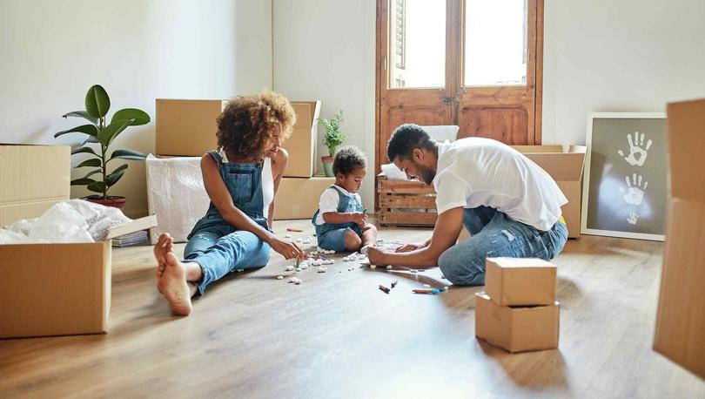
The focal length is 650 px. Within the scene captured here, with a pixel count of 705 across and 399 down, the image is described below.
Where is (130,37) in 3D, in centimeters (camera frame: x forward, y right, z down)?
(429, -146, -106)

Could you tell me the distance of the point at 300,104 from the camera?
5012 millimetres

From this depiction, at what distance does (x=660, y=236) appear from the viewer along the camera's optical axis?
162 inches

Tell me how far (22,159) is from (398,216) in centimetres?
266

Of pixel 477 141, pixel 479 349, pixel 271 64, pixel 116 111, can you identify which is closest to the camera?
pixel 479 349

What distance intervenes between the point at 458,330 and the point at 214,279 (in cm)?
96

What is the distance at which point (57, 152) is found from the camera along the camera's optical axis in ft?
9.30

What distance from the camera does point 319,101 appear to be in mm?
5527

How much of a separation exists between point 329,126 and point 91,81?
79.5 inches

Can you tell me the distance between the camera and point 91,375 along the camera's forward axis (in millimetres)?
1649

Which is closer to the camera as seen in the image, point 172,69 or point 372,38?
point 172,69

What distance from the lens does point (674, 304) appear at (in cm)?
116

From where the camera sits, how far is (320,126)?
5711mm

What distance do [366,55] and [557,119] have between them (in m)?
1.69

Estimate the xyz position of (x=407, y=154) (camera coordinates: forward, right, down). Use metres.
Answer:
(2.74, 0.23, -0.19)

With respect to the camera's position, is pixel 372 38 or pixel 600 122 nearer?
pixel 600 122

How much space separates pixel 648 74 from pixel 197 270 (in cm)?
353

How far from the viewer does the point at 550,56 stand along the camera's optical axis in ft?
16.1

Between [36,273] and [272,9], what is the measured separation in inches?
177

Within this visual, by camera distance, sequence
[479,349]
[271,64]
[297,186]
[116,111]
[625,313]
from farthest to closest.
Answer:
[271,64], [297,186], [116,111], [625,313], [479,349]

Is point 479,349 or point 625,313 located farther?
point 625,313

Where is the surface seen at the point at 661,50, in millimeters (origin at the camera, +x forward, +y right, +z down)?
(4438, 2098, -1006)

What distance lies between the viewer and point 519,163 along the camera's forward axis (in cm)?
268
